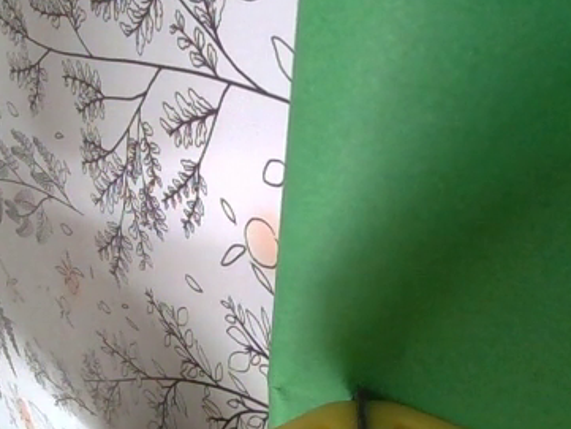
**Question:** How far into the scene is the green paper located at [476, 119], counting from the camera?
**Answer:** 6.1 cm

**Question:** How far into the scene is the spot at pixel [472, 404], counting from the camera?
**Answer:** 7.4 cm

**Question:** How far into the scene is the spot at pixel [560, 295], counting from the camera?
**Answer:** 6.1 cm

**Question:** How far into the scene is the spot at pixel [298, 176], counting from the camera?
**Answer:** 8.7 cm

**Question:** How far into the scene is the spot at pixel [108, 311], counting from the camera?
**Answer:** 16.5 cm

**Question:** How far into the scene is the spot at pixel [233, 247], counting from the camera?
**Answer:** 11.1 cm

